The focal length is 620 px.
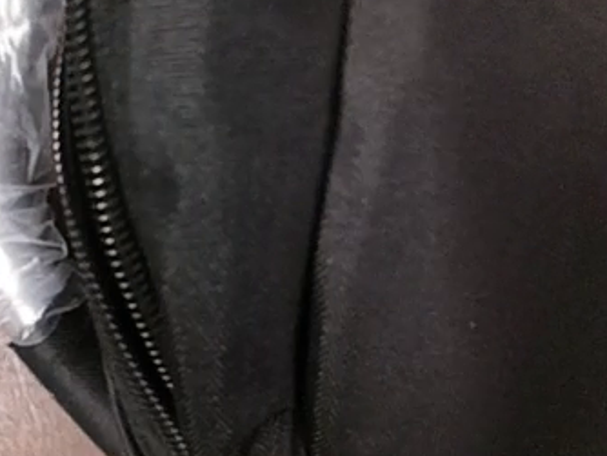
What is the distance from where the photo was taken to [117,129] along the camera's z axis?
9.8cm

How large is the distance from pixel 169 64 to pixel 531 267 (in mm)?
84

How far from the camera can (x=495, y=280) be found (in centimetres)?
12.6

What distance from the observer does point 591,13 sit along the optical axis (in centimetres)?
12.0

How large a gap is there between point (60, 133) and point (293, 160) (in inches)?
1.66

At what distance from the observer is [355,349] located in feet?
0.40

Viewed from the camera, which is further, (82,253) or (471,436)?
(471,436)

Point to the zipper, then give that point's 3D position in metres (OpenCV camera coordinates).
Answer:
(106, 277), at (-0.032, 0.008, 0.096)

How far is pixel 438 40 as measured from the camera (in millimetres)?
118

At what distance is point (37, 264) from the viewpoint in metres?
0.12

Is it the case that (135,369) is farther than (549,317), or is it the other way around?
(549,317)

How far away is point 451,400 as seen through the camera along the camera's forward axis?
127 millimetres

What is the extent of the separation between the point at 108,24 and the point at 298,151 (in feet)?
0.14

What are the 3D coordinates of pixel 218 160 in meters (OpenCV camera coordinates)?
(-0.015, -0.012, 0.107)

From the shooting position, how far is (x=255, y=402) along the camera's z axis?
10.7 centimetres

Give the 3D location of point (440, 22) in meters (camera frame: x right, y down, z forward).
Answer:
(0.028, -0.041, 0.117)

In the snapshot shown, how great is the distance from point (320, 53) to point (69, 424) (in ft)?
0.32

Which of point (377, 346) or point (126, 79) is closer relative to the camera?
point (126, 79)
